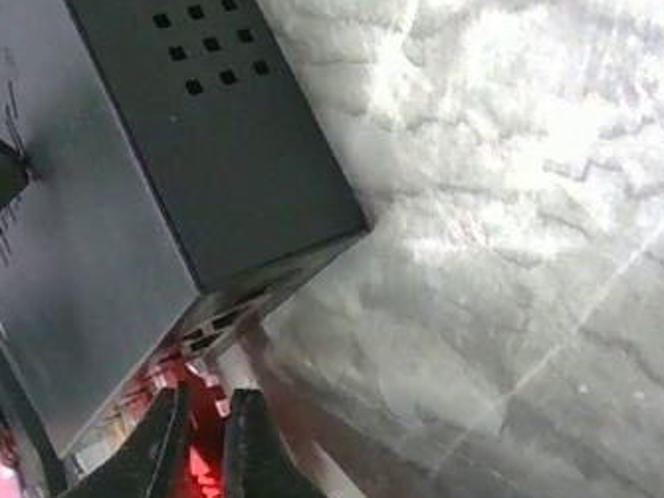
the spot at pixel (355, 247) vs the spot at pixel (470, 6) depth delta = 3.2 centimetres
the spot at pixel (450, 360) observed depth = 10.7 centimetres
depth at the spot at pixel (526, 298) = 9.2 centimetres
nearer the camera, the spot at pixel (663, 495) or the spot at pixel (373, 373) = The spot at pixel (663, 495)
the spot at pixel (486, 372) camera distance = 10.2 centimetres
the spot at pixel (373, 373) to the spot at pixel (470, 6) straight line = 5.7 centimetres
